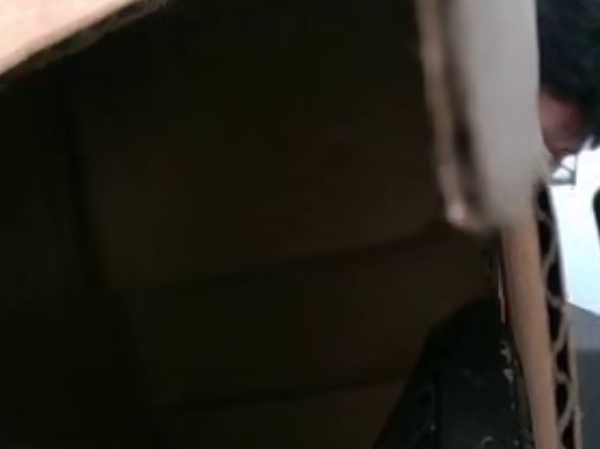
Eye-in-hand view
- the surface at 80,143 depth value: 14.4 cm
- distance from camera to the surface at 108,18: 5.9 cm
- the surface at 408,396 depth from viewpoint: 6.9 cm
